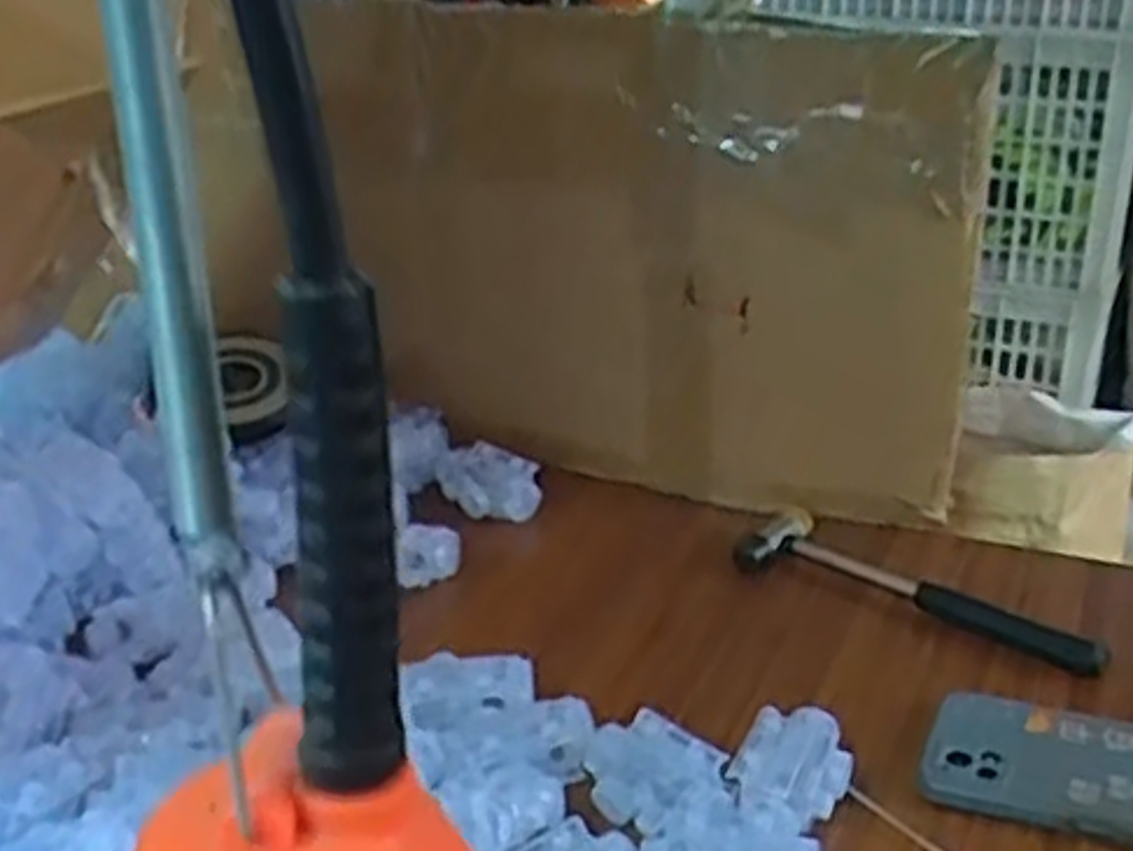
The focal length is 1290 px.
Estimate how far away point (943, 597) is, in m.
0.711
